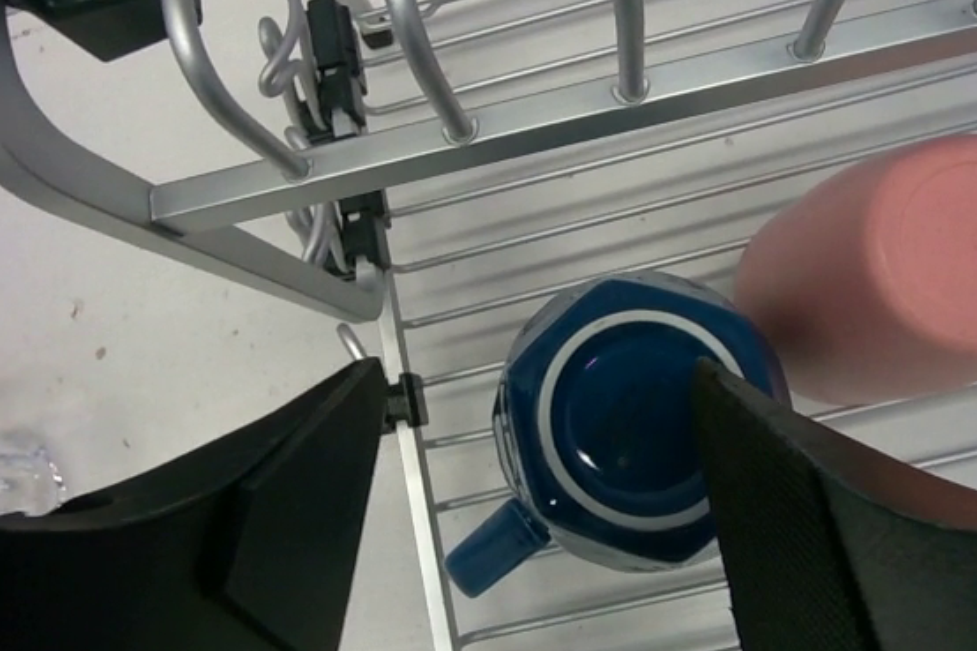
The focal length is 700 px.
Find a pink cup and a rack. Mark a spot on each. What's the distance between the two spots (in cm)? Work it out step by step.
Pink cup: at (923, 265), depth ≈ 15.5 cm
Rack: at (544, 106), depth ≈ 11.4 cm
Difference in the image plane ≈ 8.9 cm
Depth difference = 15.5 − 11.4 = 4.1 cm
Distance = √(difference in the image plane² + depth difference²) = √(8.9² + 4.1²) = 9.8 cm
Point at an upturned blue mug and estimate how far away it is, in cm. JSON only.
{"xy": [632, 415], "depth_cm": 14.6}
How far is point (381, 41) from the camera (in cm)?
34.8
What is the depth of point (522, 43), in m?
0.34
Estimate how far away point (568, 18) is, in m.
0.34
